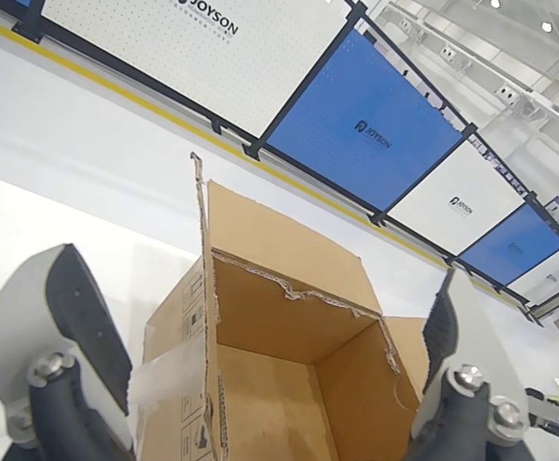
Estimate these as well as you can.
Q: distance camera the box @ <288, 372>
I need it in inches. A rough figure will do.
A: About 23 inches
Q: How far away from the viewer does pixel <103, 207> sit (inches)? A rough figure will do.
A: About 56 inches
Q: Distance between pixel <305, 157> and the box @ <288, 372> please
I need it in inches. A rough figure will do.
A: About 93 inches
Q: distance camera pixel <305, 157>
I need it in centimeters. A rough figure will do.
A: About 281 centimeters
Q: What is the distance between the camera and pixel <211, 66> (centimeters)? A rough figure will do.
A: About 222 centimeters
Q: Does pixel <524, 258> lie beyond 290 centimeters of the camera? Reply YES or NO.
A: YES
